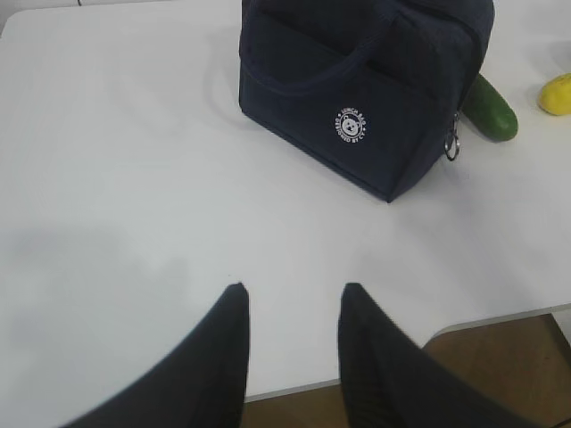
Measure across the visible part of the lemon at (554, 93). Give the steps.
True span: about 4.3 cm
Edges: (554, 78), (554, 114)
Apparent span = 114 - 78 = 36 px
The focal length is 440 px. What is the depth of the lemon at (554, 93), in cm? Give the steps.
Distance = focal length * true span / apparent span = 440 * 4.3 / 36 = 52.6 cm
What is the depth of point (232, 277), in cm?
39.0
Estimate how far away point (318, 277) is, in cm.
39.3
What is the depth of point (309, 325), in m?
0.36
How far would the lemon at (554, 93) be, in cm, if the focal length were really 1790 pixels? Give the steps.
Distance = focal length * true span / apparent span = 1790 * 4.3 / 36 = 213.8 cm
